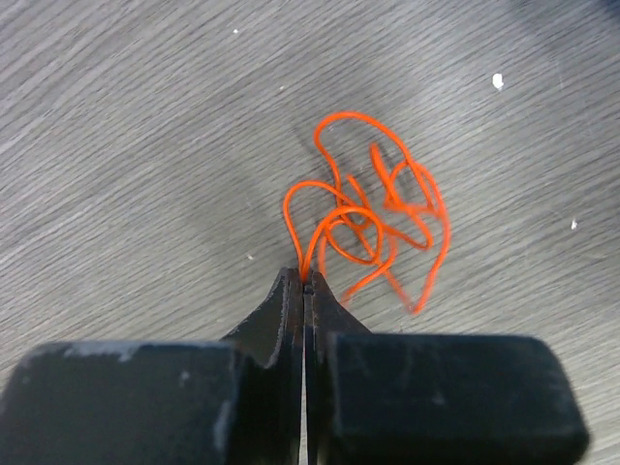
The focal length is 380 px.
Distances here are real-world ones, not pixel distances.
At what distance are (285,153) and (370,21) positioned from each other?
0.06 metres

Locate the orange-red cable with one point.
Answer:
(368,218)

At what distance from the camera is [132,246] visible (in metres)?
0.16

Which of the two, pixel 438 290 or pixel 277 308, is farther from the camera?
pixel 438 290

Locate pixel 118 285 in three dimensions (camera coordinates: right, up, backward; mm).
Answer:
(-84, -22, -164)

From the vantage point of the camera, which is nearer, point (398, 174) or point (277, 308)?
point (277, 308)

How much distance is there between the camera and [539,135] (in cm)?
13.7

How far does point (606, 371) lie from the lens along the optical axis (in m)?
0.16

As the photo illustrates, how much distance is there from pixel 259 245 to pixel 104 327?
8.2 cm

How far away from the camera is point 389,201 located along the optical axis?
14.7cm

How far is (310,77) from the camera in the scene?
5.46 inches

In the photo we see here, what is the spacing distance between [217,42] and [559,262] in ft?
0.51

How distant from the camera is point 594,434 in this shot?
0.16 m

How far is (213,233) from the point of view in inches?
6.12

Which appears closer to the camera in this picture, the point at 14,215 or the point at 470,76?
the point at 470,76

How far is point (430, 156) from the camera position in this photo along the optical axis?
14.2cm

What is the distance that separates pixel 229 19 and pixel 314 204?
0.07m

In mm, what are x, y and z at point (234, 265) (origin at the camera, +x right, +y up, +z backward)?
(-32, -13, -158)
